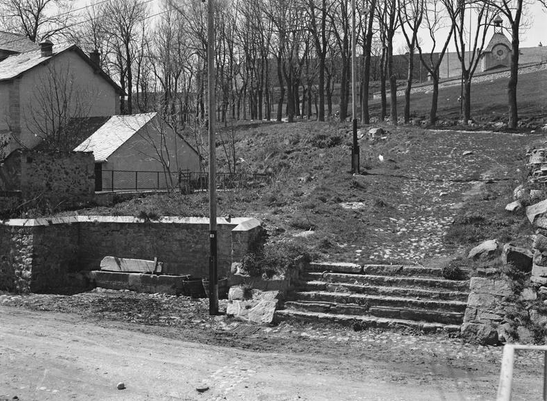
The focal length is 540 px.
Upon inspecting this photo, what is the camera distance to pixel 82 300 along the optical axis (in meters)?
14.9

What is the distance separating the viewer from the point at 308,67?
153 ft

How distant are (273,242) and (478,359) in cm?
652

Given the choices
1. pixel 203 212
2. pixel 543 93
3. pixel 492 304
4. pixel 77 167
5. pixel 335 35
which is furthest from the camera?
pixel 543 93

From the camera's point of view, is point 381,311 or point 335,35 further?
point 335,35

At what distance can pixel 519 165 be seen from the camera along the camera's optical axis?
21182mm

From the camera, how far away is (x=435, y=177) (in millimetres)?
21194

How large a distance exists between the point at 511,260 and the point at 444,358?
325 cm

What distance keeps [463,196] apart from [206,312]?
32.2ft

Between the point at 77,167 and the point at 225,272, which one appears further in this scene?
the point at 77,167

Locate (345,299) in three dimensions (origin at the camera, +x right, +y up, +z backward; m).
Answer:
(1.59, -2.19, -12.07)

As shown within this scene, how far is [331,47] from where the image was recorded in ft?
143

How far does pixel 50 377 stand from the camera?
28.4ft

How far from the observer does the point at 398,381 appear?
820 centimetres

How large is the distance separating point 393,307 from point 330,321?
4.45 ft

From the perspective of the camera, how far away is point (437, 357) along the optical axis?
31.0 ft

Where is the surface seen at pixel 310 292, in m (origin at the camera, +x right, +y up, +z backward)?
(0.87, -2.13, -12.60)

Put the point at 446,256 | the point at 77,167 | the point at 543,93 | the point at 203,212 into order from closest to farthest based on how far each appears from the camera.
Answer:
the point at 446,256 → the point at 203,212 → the point at 77,167 → the point at 543,93

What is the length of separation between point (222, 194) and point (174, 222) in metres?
4.49

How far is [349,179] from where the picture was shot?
20440mm

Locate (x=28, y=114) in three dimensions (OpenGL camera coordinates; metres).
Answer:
(-14.39, 5.03, -31.94)

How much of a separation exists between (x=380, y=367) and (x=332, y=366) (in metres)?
0.79
